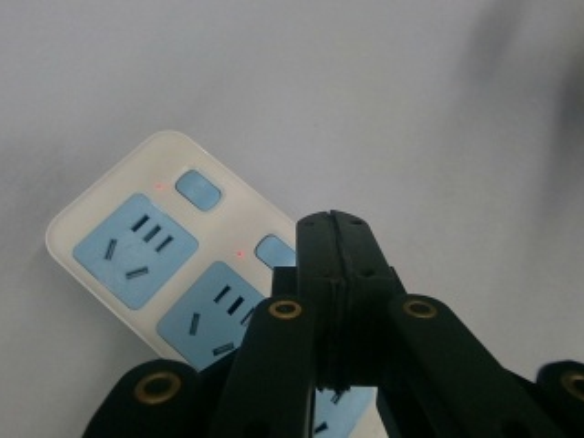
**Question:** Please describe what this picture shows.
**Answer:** A black robotic gripper is positioned over a white power strip with blue sockets and switches, which rests on a plain pale grey surface.

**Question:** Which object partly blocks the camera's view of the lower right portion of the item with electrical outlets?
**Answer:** The black gripper

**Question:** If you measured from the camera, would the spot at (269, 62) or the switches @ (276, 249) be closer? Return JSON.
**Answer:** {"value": "switches @ (276, 249)"}

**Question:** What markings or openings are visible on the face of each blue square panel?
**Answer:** Each blue panel has dark, narrow slots arranged in differing orientations.

